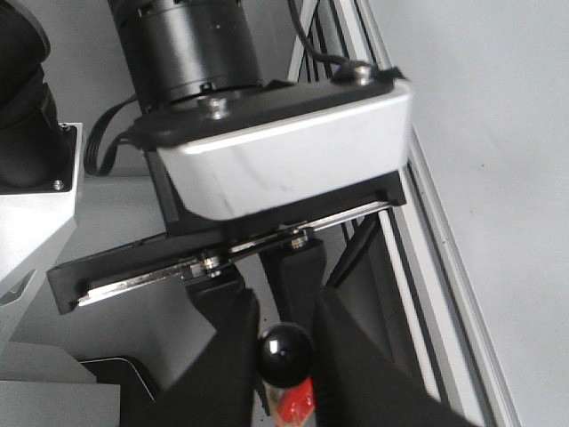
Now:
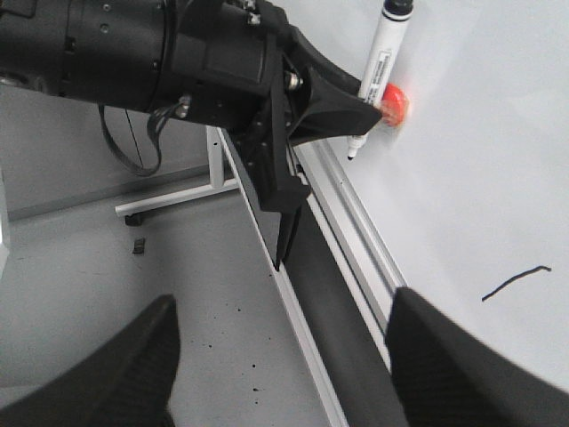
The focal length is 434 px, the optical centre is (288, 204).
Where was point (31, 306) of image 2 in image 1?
hidden
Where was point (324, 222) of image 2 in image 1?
[402, 273]
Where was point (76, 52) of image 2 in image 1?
moved
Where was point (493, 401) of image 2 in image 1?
on the gripper
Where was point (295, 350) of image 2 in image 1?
hidden
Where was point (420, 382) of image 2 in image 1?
on the gripper
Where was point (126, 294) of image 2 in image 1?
hidden
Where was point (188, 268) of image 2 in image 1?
hidden
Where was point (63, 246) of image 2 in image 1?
[110, 213]
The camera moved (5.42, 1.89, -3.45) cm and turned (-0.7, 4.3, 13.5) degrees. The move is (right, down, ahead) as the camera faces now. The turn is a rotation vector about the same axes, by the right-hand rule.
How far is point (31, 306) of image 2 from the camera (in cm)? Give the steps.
Same point in image 1: hidden, so can't triangulate
Estimated depth ≈ 108.5 cm
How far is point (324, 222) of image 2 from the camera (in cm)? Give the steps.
Same point in image 1: (402, 273)
Lens distortion: small
With the camera's turn undone = (402, 273) rotated by (0.7, -4.3, -13.5) degrees = (380, 242)
Disparity in x = 380 − 324 = 56 px
Pixels from centre = 380 − 288 = 92 px
Depth = (focal length × move right − pixels from centre × move ahead) ÷ disparity = (434 × 5.42 − 92 × (-3.45)) ÷ 56 = (2352.28 − (-317.4)) ÷ 56 = 2669.68 ÷ 56 = 47.7 cm
